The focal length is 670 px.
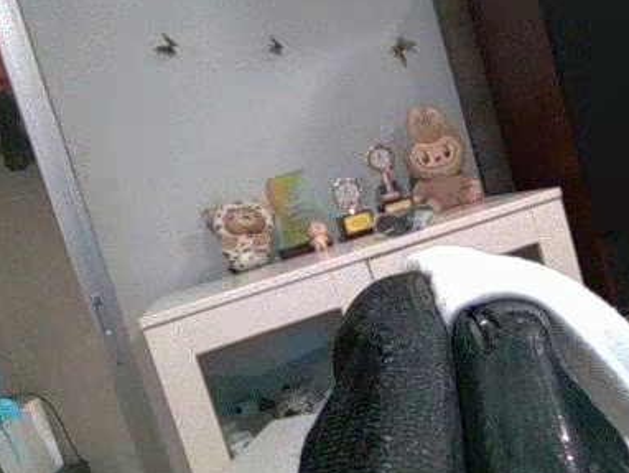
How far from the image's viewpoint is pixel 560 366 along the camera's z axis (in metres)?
0.071

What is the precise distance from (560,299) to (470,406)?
0.086 feet

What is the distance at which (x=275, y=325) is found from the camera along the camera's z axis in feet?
3.468

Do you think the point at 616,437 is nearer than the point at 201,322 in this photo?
Yes

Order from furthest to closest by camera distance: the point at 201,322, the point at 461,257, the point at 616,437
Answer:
the point at 201,322, the point at 461,257, the point at 616,437

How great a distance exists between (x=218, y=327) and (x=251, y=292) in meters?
0.073

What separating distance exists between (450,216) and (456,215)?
1.2 cm

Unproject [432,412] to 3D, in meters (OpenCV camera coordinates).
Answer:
(0.011, 0.017, 0.064)

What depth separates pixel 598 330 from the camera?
8.4 cm

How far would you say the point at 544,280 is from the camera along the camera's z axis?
0.087m

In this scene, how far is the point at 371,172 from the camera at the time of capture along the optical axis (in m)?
1.433

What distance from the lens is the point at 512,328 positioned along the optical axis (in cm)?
7.7

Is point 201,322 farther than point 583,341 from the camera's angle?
Yes

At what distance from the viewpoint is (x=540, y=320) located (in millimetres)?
80

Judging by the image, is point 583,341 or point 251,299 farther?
point 251,299

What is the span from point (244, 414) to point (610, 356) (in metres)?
1.038

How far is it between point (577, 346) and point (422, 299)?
0.069 feet

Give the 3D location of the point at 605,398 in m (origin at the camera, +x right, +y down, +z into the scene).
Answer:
(0.038, 0.021, 0.083)

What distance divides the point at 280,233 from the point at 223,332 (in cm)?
35.5

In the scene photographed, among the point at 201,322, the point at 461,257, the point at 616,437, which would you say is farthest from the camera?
the point at 201,322

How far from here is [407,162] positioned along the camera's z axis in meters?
1.395

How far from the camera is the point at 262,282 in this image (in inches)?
41.67

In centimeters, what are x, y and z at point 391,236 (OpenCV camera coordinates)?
(13.2, 0.1, 113.0)
